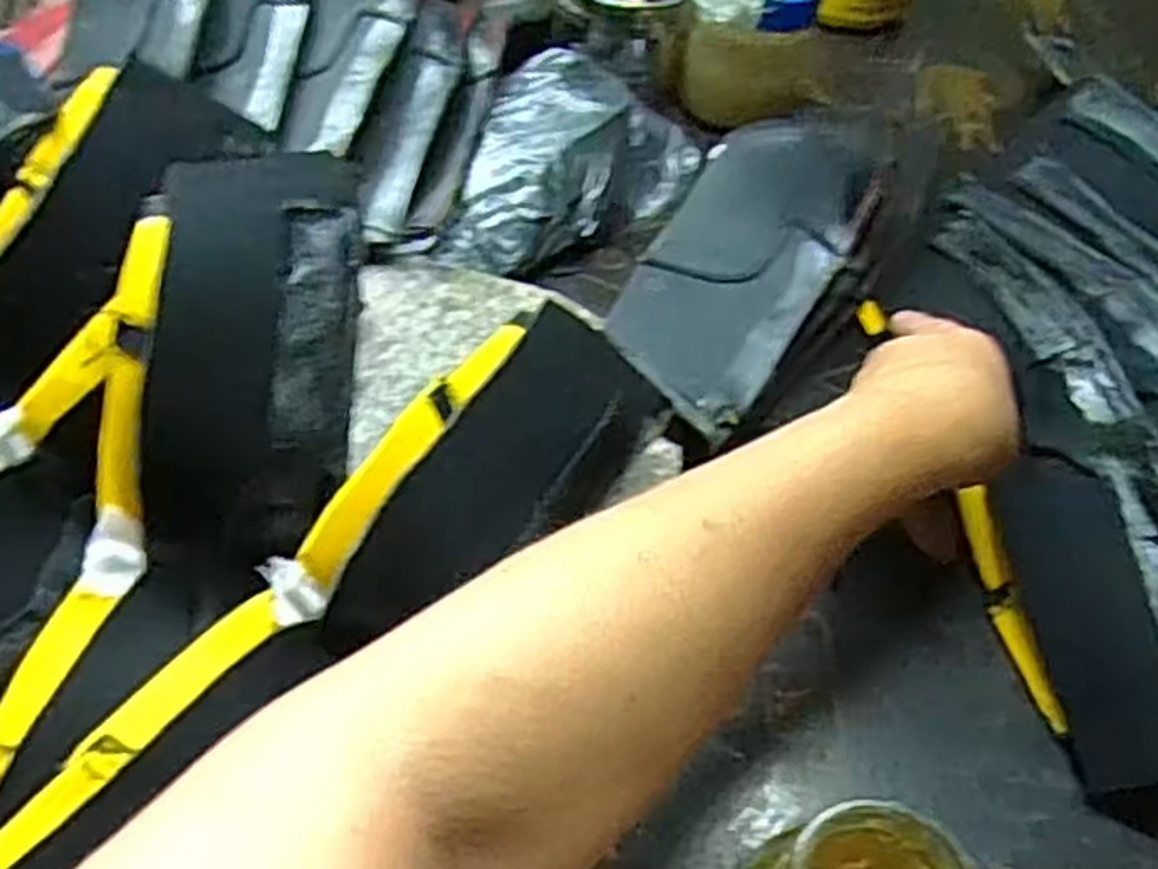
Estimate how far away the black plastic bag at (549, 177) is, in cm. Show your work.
Endpoints: (589, 53), (496, 275)
Real size ≈ 13.1 cm
Size in the image = sqrt((589 - 496)^2 + (275 - 53)^2) = 241 px
Focal length ≈ 1020 px
Depth = focal length * real size / size in the image = 1020 * 13.1 / 241 = 55.4 cm
